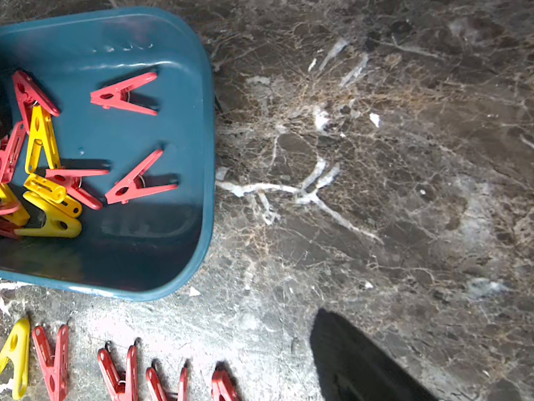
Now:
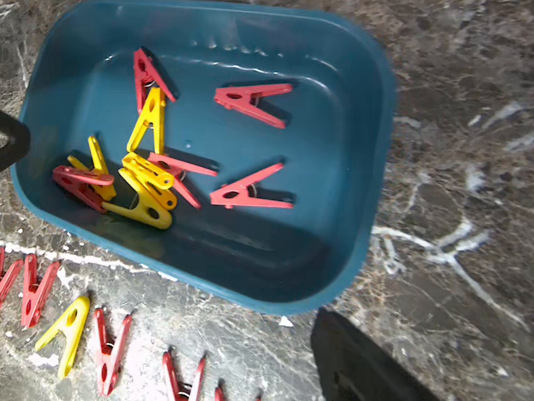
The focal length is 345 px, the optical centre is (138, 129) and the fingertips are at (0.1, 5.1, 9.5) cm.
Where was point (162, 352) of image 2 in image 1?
[99, 349]
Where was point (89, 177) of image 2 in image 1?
out of view
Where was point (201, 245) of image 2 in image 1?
[108, 243]
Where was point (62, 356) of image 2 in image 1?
[15, 379]
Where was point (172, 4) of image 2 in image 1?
[32, 26]
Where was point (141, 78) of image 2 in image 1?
[23, 100]
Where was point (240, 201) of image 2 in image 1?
[132, 195]
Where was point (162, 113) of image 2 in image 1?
[49, 128]
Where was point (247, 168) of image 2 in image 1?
[133, 160]
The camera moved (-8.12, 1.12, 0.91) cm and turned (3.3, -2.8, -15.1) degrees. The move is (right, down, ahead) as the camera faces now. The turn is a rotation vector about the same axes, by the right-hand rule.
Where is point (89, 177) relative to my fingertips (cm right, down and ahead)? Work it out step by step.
Same point in image 1: out of view, so can't triangulate
Depth by eye ≈ 28.9 cm
Right of the camera ≈ -4.1 cm
Down from the camera ≈ 3.8 cm
Offset = (right, down, depth) − fingertips = (-4.1, 3.8, 28.9) − (0.1, 5.1, 9.5) = (-4.2, -1.3, 19.4) cm
Would the fingertips close on that exact spot? no
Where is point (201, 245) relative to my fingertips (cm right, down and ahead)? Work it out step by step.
Same point in image 1: (108, 243)
Lens distortion: small
With the camera's turn undone = (108, 243) rotated by (-3.3, 2.8, 15.1) degrees = (93, 255)
Parallax in x = 93 − 201 = -108 px
Pixels from centre = 93 − 138 = -45 px
Depth = (focal length × move right − pixels from centre × move ahead) ÷ parallax = (345 × (-8.12) − (-45) × 0.91) ÷ (-108) = (-2801.4 − (-40.95)) ÷ (-108) = -2760.45 ÷ (-108) = 25.6 cm
Right of the camera ≈ 4.7 cm
Down from the camera ≈ 8.0 cm
Offset = (right, down, depth) − fingertips = (4.7, 8.0, 25.6) − (0.1, 5.1, 9.5) = (4.6, 2.9, 16.1) cm
Would the fingertips close on that exact spot? no
